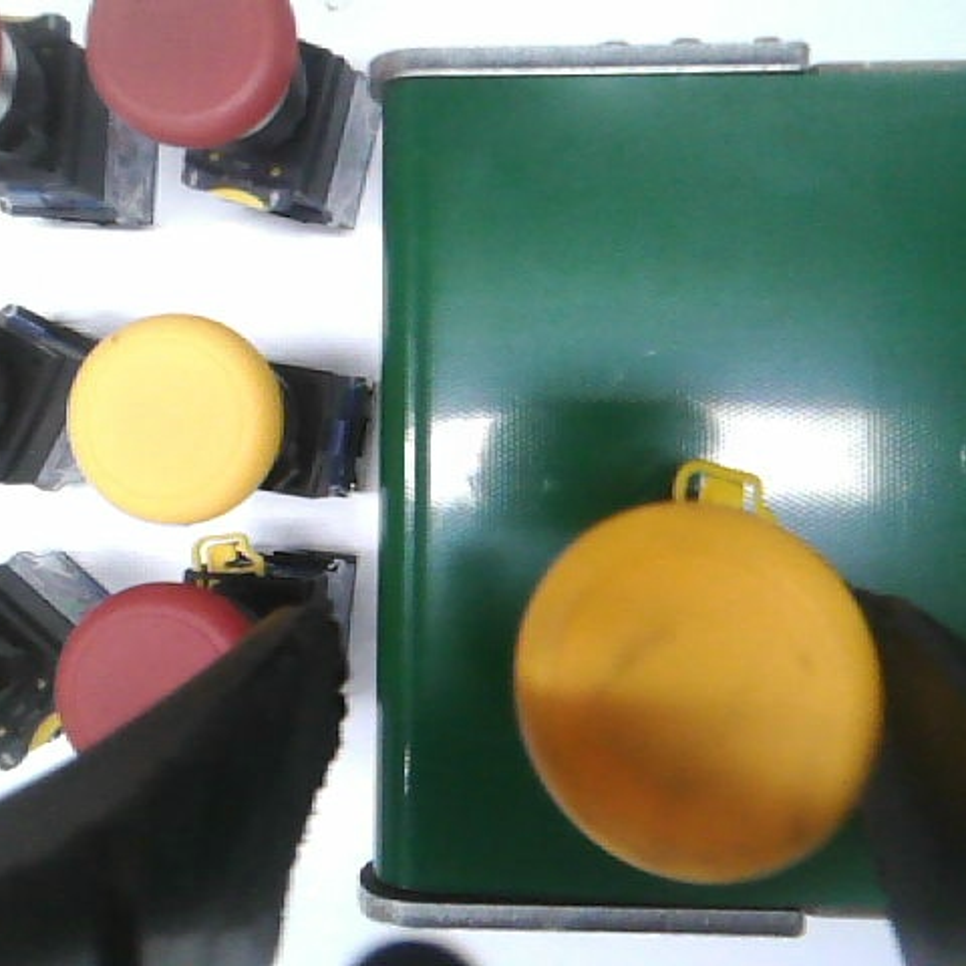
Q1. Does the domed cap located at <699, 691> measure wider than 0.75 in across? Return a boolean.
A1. true

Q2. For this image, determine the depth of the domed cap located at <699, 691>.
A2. 0.107 m

